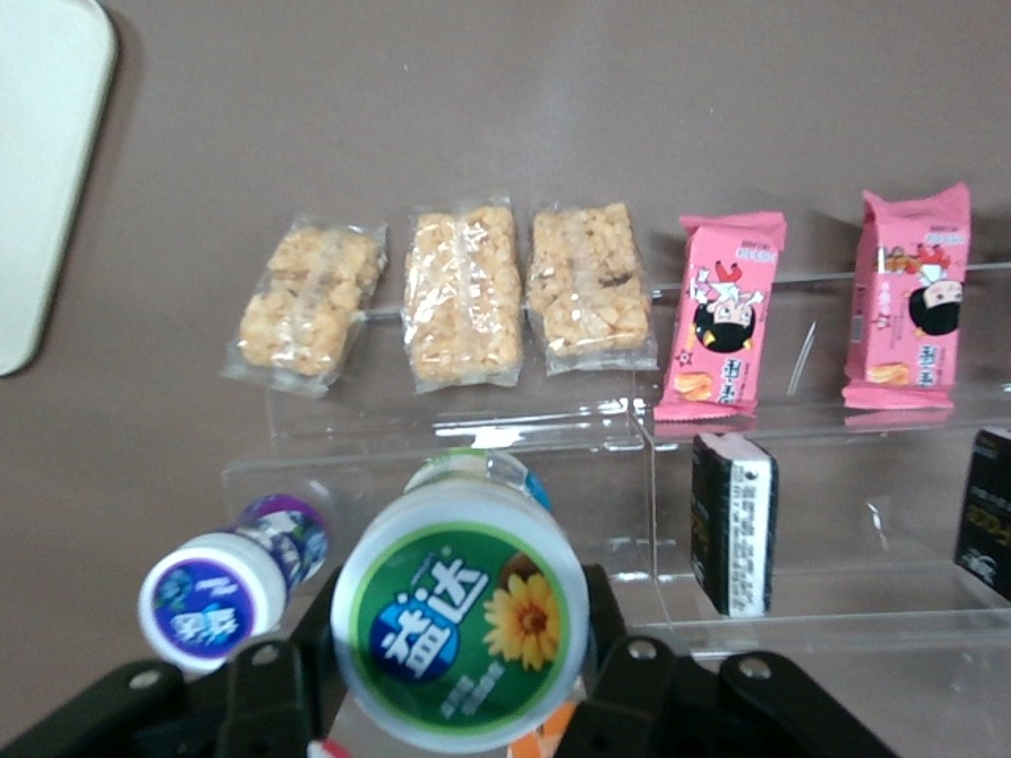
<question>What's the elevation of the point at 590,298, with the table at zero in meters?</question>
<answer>Its height is 0.047 m.</answer>
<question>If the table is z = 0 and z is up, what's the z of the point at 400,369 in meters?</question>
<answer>Its height is 0.000 m.</answer>
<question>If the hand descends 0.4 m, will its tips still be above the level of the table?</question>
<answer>No</answer>
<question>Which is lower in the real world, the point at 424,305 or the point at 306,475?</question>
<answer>It's the point at 306,475.</answer>
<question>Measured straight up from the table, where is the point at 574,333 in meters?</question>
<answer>Its height is 0.055 m.</answer>
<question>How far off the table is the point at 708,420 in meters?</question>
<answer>Its height is 0.054 m.</answer>
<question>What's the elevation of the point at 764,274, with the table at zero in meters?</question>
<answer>It's 0.066 m up.</answer>
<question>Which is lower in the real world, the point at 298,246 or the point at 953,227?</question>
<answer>It's the point at 298,246.</answer>
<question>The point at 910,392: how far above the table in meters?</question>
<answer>Its height is 0.062 m.</answer>
